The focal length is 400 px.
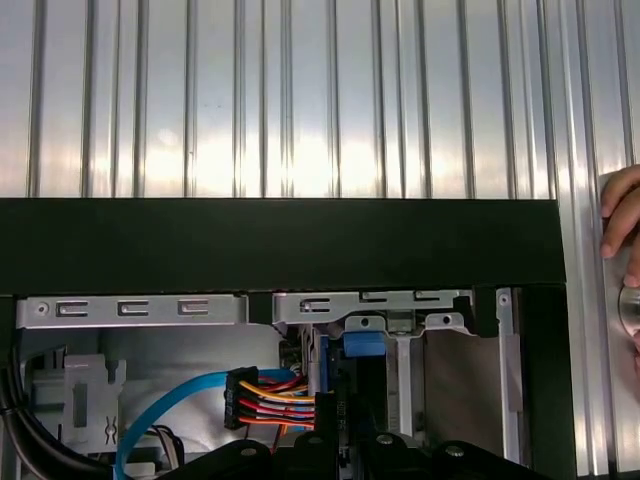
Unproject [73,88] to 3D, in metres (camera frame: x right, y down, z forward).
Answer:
(-0.200, -0.127, 0.317)

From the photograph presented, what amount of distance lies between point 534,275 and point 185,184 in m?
0.26

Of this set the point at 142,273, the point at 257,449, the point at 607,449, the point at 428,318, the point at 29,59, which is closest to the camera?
the point at 257,449

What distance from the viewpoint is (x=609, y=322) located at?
0.35 metres

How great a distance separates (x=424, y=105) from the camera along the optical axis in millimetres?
348

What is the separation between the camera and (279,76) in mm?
336

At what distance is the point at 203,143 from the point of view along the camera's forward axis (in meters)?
0.33

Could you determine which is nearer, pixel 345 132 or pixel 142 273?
pixel 142 273

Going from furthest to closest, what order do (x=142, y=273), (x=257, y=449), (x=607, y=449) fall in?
(x=607, y=449), (x=142, y=273), (x=257, y=449)

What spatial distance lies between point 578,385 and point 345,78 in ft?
1.11

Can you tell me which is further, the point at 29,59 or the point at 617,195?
the point at 617,195

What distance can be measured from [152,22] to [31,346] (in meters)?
0.27

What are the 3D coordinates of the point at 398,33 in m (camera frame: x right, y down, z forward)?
(0.070, -0.189, 0.351)

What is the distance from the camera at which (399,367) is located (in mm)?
171

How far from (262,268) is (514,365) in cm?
11.0

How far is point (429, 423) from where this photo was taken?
30.9 cm

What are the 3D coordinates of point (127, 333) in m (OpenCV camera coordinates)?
(-0.150, 0.069, 0.305)

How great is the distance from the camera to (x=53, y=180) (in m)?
0.31

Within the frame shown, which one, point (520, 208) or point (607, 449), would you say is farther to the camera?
point (607, 449)

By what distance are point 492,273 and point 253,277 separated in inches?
3.75

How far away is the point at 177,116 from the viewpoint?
325 millimetres

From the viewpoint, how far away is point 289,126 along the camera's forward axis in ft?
1.10

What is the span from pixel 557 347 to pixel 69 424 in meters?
0.27
